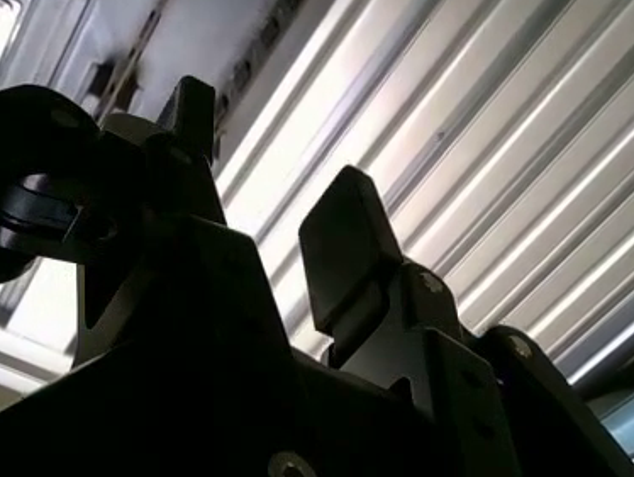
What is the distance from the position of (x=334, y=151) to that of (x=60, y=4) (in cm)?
11.6

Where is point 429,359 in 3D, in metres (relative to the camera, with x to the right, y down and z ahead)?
(0.015, 0.016, 0.096)

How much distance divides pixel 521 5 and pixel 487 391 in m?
0.18

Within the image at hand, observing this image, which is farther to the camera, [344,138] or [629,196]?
[629,196]

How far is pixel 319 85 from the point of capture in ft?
0.81

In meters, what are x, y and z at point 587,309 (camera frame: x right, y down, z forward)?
(0.123, 0.032, 0.325)

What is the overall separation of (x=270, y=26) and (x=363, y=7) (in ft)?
0.11

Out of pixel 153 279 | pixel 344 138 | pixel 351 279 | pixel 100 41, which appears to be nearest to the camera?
pixel 153 279

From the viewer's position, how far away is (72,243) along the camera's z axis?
0.10 m

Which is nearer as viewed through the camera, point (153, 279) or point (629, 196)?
point (153, 279)

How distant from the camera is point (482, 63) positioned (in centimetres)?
24.9

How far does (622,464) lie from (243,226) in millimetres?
198

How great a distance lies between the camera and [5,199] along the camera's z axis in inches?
3.56

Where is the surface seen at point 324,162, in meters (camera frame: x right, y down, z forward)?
(0.003, -0.030, 0.266)

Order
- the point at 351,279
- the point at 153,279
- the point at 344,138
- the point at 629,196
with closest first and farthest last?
the point at 153,279, the point at 351,279, the point at 344,138, the point at 629,196

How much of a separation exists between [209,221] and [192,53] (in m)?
0.14

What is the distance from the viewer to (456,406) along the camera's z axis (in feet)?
0.28

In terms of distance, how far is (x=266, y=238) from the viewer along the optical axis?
285mm

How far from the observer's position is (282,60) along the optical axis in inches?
9.21

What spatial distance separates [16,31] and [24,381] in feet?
0.60

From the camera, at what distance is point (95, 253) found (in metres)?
0.10

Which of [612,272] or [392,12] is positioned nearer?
[392,12]

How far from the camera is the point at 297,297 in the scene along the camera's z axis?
306 millimetres
